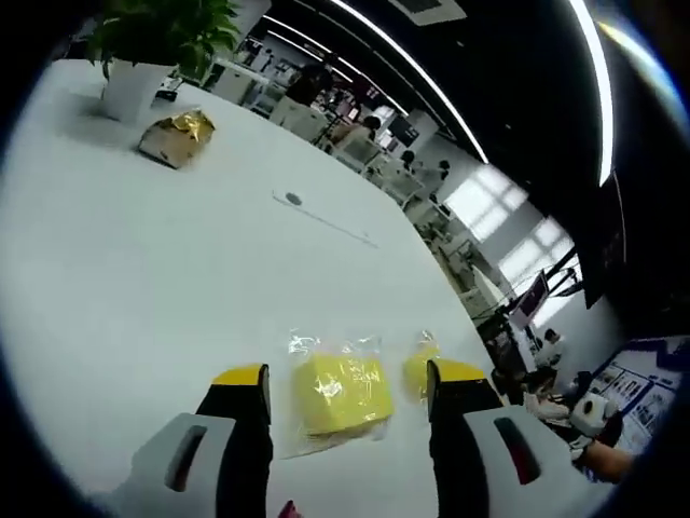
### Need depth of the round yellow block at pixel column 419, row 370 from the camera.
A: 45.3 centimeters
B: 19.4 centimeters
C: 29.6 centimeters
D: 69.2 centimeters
C

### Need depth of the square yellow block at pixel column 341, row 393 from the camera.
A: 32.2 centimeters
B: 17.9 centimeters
B

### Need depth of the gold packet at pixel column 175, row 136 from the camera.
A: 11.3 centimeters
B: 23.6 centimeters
B

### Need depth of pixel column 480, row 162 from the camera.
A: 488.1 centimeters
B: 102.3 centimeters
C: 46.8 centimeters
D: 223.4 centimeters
A

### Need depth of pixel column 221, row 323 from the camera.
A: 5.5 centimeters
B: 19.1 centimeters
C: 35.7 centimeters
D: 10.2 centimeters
B

